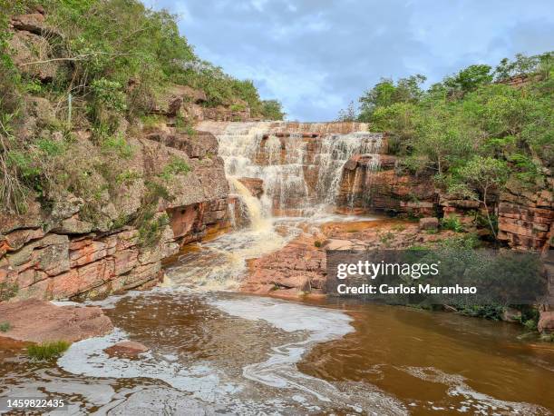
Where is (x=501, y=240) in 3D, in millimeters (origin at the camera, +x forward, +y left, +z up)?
(13322, -7489, -1072)

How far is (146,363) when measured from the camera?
638 centimetres

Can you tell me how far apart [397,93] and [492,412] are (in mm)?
28753

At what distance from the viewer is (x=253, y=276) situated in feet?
46.5

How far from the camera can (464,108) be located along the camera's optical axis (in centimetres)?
2220

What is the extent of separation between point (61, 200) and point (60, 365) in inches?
192

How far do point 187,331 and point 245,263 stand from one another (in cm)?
672

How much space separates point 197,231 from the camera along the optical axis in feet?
55.4

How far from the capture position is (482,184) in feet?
50.9

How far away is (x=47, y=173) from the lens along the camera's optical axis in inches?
361

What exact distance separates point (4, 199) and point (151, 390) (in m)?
5.92

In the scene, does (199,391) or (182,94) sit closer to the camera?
(199,391)

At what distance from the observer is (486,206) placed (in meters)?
14.2

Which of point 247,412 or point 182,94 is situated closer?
point 247,412

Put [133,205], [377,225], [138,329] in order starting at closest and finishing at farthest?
[138,329], [133,205], [377,225]

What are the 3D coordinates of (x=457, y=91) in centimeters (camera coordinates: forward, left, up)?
(3202, -1444, 933)

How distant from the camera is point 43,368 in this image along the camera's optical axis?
5.82 meters

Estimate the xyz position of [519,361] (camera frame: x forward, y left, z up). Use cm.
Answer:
(758, -459, -291)

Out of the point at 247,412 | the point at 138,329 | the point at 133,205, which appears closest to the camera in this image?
the point at 247,412

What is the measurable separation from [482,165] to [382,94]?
59.0ft

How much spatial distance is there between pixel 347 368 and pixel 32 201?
783 centimetres

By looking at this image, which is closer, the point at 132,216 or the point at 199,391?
the point at 199,391

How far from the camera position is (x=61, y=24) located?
42.5 ft
